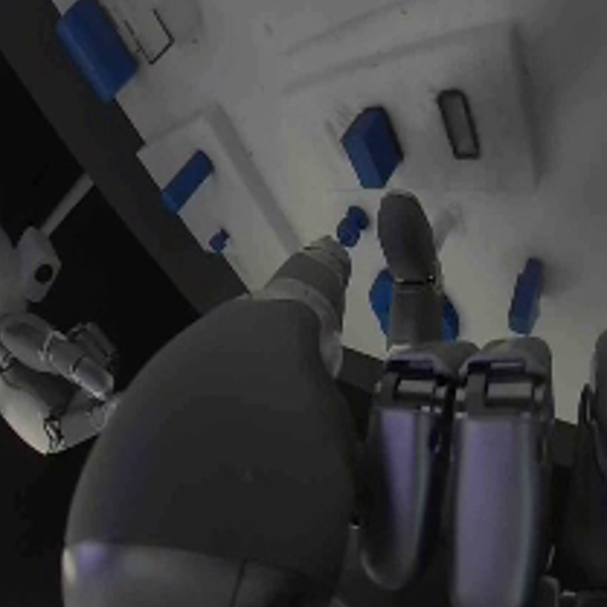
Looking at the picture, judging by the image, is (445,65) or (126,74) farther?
(126,74)

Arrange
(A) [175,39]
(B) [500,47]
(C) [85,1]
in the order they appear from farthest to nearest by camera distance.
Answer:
(C) [85,1] > (A) [175,39] > (B) [500,47]

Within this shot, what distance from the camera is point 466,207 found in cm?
16.7

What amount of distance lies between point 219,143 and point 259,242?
78 millimetres

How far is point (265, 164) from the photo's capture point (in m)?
0.250

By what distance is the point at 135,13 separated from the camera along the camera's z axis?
191 mm

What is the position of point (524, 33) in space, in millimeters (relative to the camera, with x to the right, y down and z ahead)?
(68, -69, 100)

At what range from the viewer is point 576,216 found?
0.129m

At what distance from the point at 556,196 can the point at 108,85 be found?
0.281 meters

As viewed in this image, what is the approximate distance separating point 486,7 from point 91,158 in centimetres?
59.1

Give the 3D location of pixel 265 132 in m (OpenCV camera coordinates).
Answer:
(-0.024, -0.082, 0.228)

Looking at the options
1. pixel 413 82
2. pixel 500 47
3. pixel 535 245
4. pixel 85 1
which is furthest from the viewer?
pixel 85 1

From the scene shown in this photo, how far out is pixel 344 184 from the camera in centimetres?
20.2

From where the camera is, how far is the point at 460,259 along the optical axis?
0.194 m

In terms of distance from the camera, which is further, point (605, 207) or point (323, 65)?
point (323, 65)

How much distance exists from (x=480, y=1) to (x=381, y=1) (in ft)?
0.109

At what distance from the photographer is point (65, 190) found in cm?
131.8

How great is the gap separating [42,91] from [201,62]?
1.469 ft

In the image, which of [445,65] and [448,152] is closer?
[445,65]

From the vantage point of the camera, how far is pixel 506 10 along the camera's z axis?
0.099 metres

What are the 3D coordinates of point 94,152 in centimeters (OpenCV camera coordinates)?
(-30.8, -17.4, 52.3)

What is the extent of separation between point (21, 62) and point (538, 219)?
0.659 metres

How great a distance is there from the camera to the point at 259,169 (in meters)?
0.260
